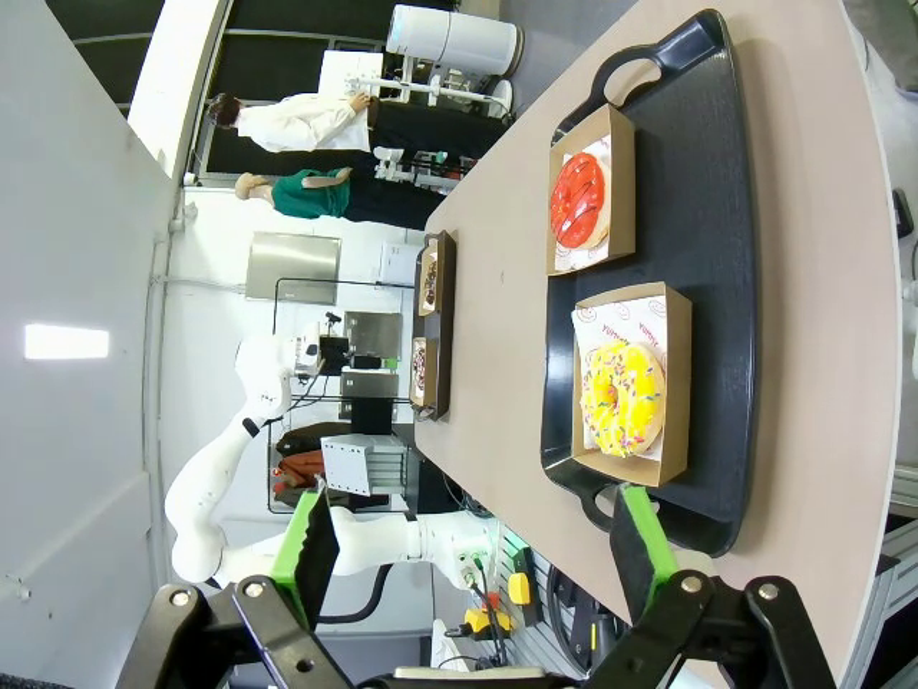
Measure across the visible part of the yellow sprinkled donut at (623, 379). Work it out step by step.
Physical size ~ 8.7 cm
Edge pixels: (620, 455), (625, 343)
Size in the image = sqrt((625 - 620)**2 + (455 - 343)**2) = 112 px
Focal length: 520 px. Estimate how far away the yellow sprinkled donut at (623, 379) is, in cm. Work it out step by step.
Depth = focal length * physical size / size in the image = 520 * 8.7 / 112 = 40.4 cm
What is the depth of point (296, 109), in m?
2.281
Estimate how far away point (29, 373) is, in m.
2.020
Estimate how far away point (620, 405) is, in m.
0.391
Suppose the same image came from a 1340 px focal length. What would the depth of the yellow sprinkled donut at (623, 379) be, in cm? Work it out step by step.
Depth = focal length * physical size / size in the image = 1340 * 8.7 / 112 = 104.1 cm
